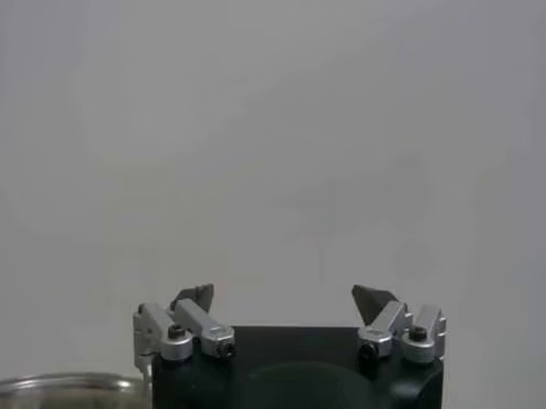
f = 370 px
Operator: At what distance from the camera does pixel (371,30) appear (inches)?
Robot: 19.4
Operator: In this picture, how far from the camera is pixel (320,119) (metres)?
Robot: 0.520
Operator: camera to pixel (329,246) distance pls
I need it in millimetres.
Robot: 515
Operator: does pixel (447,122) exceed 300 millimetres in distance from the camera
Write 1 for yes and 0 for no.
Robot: 1
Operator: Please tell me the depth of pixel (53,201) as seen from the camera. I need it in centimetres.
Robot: 67.9
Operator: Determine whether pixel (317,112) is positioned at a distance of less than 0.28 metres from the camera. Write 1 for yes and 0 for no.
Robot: 0
